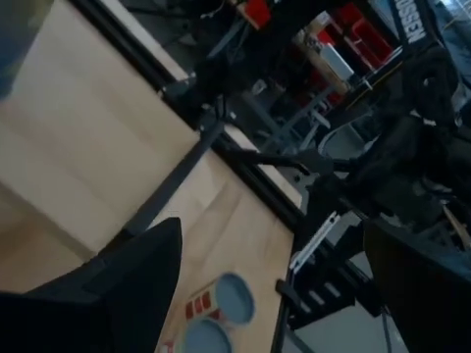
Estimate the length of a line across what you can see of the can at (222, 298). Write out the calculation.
Physical size ~ 7.7 cm
Edge pixels: (193, 293), (254, 305)
Size in the image = sqrt((254 - 193)**2 + (305 - 293)**2) = 62 px
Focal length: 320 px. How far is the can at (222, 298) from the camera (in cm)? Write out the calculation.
Depth = focal length * physical size / size in the image = 320 * 7.7 / 62 = 39.7 cm
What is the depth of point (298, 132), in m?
3.096
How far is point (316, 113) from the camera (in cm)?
301.2
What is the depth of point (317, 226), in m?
0.685
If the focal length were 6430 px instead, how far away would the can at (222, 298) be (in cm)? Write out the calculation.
Depth = focal length * physical size / size in the image = 6430 * 7.7 / 62 = 798.6 cm
